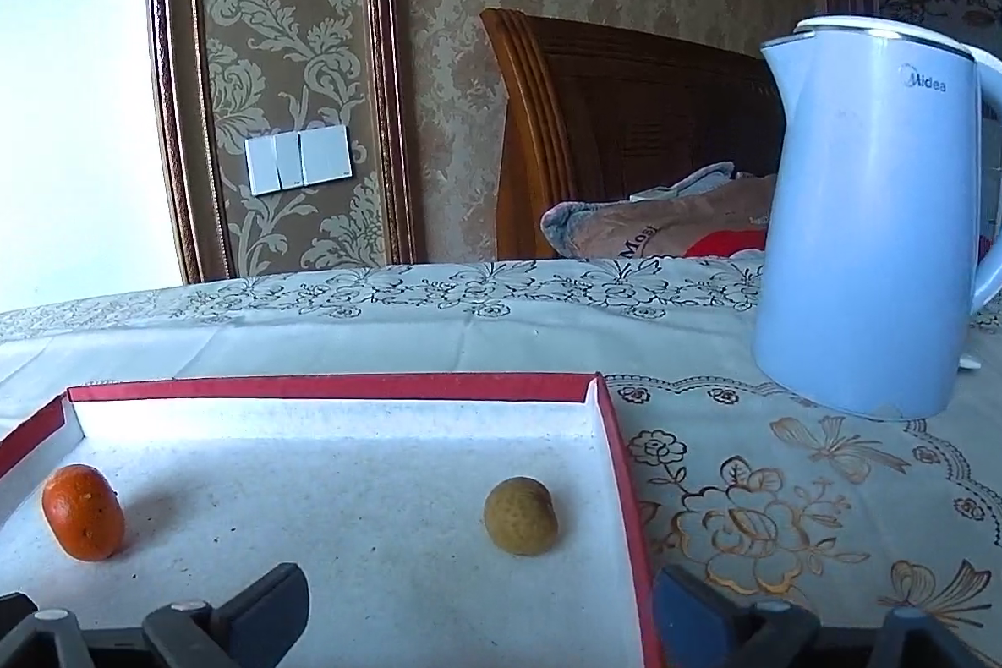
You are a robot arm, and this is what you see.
> If the photo were rotated 180 degrees, which side of the small yellow-brown fruit at (521, 516) would the light blue electric kettle be on, right or left?
left
> If the orange at (83, 512) were knocked straight sideways toward the farther of the photo's left and right edges, which edge would it head for, left or right?
right
> In the camera image, which one lacks the other on its right side: the small yellow-brown fruit at (521, 516) or the orange at (83, 512)?
the small yellow-brown fruit
> Suppose the right side of the image were blacked out. Would the light blue electric kettle be hidden?
yes
